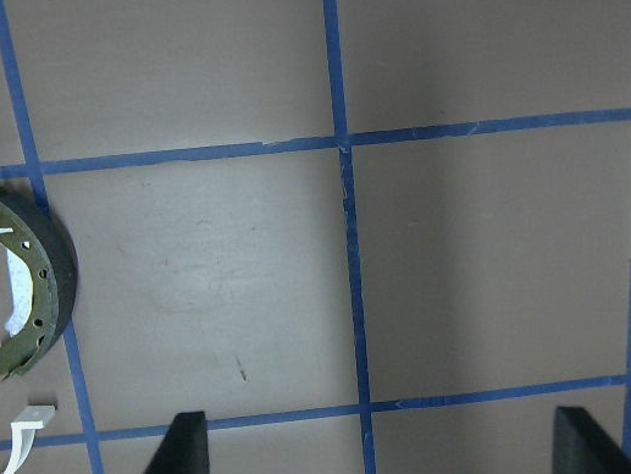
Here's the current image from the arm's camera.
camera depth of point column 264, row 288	49 cm
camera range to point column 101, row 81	43 cm
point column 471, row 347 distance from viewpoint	51 cm
